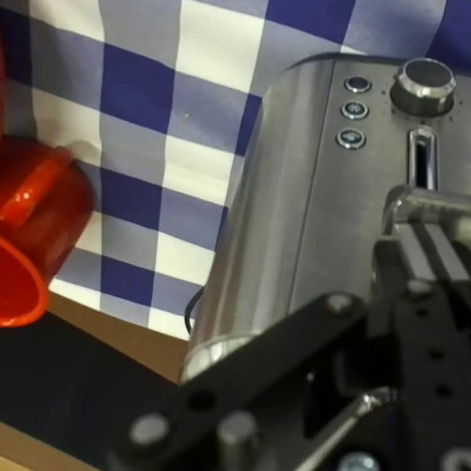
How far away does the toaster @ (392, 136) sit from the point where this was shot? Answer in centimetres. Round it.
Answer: approx. 22 cm
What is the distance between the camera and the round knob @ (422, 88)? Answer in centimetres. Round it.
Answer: approx. 22 cm
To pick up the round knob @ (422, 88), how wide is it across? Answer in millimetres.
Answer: approx. 24 mm
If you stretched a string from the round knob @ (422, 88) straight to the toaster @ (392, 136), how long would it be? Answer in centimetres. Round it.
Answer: approx. 2 cm
